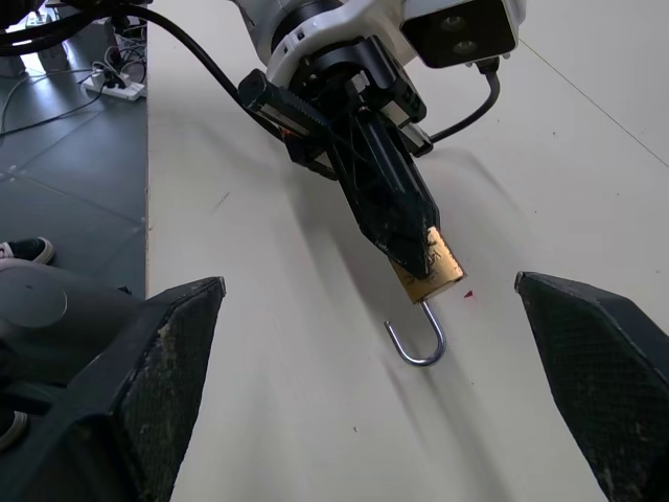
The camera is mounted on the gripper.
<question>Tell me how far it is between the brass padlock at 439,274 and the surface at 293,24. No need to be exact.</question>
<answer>Approx. 5 inches</answer>
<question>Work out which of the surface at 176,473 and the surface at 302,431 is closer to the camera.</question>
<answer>The surface at 176,473</answer>
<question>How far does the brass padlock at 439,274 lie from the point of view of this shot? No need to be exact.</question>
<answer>Approx. 6 inches</answer>
